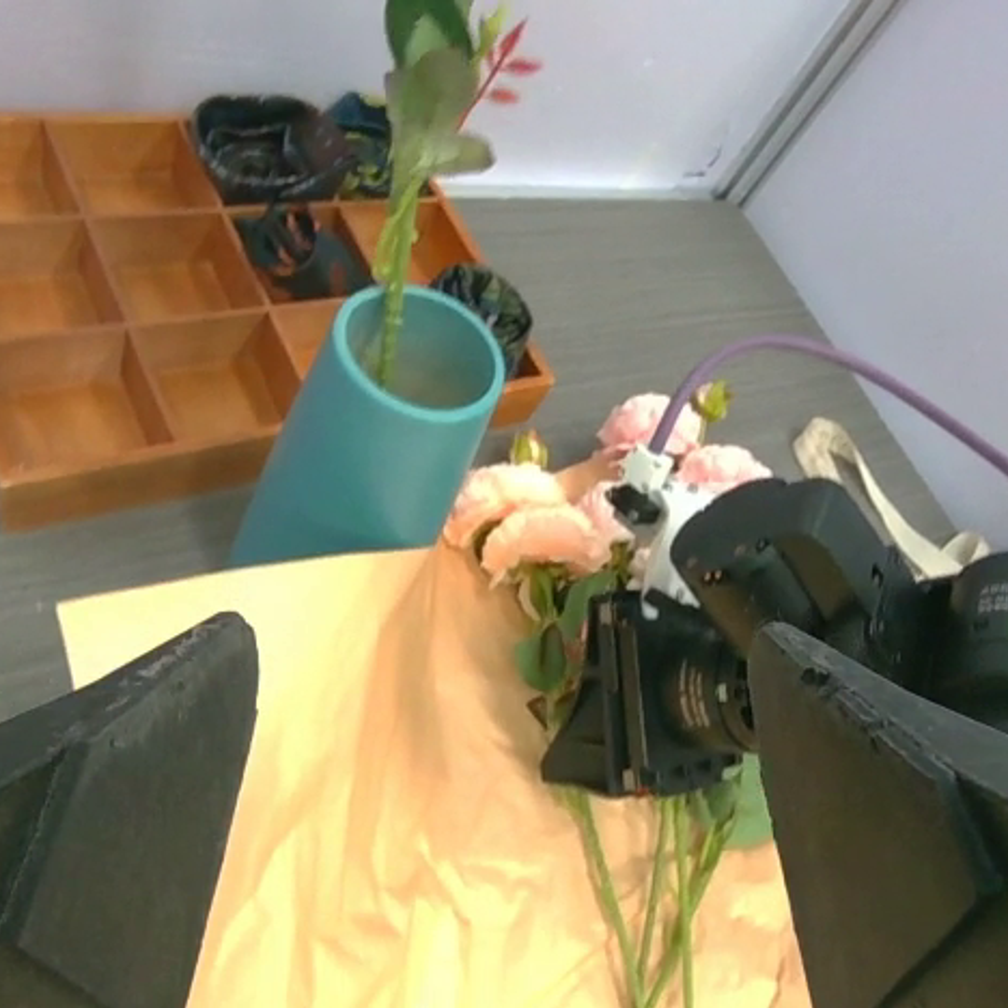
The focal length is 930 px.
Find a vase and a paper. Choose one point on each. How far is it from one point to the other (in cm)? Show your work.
Vase: pixel (371, 457), depth ≈ 36.6 cm
Paper: pixel (403, 914), depth ≈ 43.8 cm
Difference in the image plane ≈ 21.1 cm
Depth difference = 43.8 - 36.6 = 7.2 cm
Total distance = sqrt(difference in the image plane^2 + depth difference^2) = sqrt(21.1^2 + 7.2^2) = 22.3 cm
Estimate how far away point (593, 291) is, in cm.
77.8
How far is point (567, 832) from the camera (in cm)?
51.4
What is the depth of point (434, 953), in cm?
45.0
